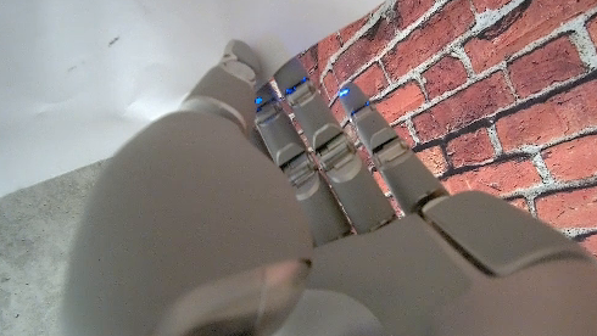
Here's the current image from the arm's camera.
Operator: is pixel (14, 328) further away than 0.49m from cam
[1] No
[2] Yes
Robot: 2
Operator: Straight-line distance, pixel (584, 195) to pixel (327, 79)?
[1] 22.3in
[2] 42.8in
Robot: 1
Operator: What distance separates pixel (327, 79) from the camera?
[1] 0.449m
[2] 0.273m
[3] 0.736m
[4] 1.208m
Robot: 3
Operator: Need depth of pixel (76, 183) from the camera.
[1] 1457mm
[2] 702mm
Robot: 2
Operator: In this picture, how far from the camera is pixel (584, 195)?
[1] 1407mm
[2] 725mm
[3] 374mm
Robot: 3
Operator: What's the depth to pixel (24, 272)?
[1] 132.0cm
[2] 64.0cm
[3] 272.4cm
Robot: 2
